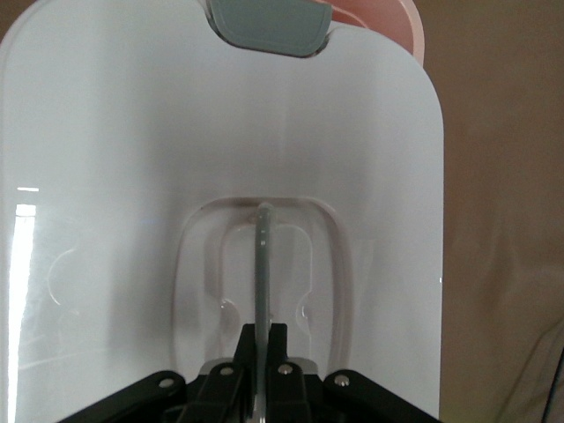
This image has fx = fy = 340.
How much distance separates the camera from the grey clip at x=269, y=21, in cm? Leave out the unit. Answer: 18.4
Who's farther from the camera here, the point at x=146, y=86 or the point at x=397, y=176? Answer: point at x=397, y=176
How much more depth does the point at x=335, y=56 have than the point at x=309, y=366, in cm? Leave out the unit. Answer: 5.8
Order the point at x=355, y=352 and the point at x=537, y=242 by distance to the camera: which is closest? Answer: point at x=355, y=352
how far the grey clip at x=269, y=21 from the point at x=146, y=86
Answer in cm. Leave out the unit. Answer: 7.4
what is distance of the point at x=284, y=140 to the camera
Answer in cm. Leave out the unit. Answer: 19.5
